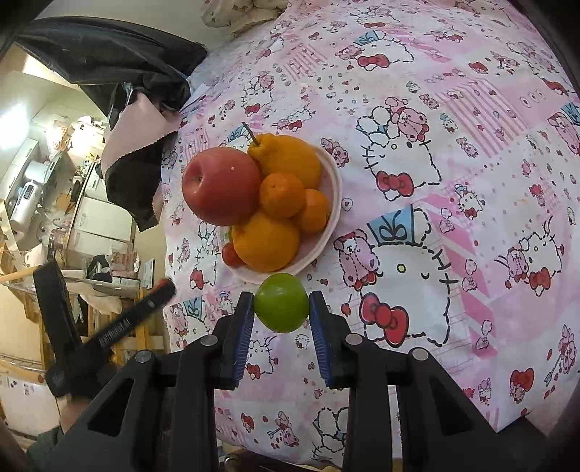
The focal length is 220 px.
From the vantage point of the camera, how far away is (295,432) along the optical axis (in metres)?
0.19

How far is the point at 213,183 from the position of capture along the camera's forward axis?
0.19 meters

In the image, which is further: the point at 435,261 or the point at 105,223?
the point at 105,223

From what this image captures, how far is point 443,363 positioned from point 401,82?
327 millimetres

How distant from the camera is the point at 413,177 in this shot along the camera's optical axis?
0.20 meters

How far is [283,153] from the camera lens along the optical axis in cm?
22.1

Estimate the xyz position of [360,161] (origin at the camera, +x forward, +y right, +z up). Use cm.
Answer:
(24.3, 9.4, 9.6)

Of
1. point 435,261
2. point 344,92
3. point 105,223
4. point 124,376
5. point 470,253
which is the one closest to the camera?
point 124,376

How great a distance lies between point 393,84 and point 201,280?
417 millimetres

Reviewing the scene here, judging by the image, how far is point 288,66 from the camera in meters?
0.38

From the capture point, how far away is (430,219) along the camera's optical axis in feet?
0.57

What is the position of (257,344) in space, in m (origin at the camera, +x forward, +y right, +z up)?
(0.263, -0.030, -0.131)

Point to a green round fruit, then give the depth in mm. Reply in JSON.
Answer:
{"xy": [282, 302], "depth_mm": 117}

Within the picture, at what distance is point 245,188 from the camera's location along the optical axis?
20.4 cm

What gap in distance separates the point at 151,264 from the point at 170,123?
151.2 centimetres

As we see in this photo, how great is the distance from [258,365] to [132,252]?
242.2 cm

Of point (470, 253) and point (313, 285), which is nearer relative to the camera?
point (470, 253)

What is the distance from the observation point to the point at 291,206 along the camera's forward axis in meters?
0.21

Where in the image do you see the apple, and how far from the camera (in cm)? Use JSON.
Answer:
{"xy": [221, 185], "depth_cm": 19.2}

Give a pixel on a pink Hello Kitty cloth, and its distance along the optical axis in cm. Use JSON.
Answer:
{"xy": [453, 163], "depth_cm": 16.7}
